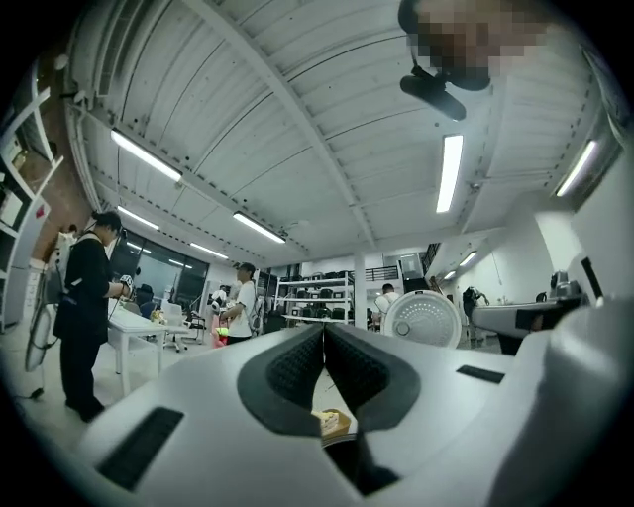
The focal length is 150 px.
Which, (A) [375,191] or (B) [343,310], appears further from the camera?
(B) [343,310]

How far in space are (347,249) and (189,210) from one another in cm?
384.9

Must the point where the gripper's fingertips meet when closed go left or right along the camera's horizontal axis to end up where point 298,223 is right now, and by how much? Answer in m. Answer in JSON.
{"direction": "left", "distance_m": 0.399}

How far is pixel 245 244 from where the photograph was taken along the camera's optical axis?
4.07m

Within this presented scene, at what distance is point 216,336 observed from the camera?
219.8 cm

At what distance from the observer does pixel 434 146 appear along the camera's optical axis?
129.9 centimetres

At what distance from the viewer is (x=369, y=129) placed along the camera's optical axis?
4.234 ft

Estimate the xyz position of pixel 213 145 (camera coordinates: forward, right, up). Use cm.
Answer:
(142.0, -137.2, 137.6)

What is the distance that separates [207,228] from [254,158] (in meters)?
2.69

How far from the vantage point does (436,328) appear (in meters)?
0.41

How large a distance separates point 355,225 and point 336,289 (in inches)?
65.01

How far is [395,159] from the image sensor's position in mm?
1592

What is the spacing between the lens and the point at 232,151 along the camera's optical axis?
1.54 m

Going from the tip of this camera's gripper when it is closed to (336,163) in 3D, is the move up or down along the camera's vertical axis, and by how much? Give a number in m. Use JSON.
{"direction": "up", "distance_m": 1.119}

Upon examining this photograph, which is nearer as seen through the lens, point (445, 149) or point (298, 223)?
point (445, 149)

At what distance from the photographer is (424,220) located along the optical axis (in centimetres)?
267.1

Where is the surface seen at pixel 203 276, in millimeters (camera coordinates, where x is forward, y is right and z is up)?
(4394, -4079, -846)

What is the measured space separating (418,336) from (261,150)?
222.9 centimetres

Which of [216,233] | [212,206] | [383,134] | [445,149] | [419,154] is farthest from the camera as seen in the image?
[216,233]

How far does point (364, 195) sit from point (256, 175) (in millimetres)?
1675

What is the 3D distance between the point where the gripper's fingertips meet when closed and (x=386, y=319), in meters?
0.50

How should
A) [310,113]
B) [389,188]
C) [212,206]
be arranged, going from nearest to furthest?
[310,113] < [389,188] < [212,206]

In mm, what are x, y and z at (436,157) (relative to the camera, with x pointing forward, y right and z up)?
(1434, 1467, 1207)

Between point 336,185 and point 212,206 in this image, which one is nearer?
point 336,185

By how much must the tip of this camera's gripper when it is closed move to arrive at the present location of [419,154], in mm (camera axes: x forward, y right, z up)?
(1349, 1210, 1263)

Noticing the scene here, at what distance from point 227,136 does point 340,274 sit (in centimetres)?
315.6

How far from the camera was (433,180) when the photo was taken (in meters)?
1.77
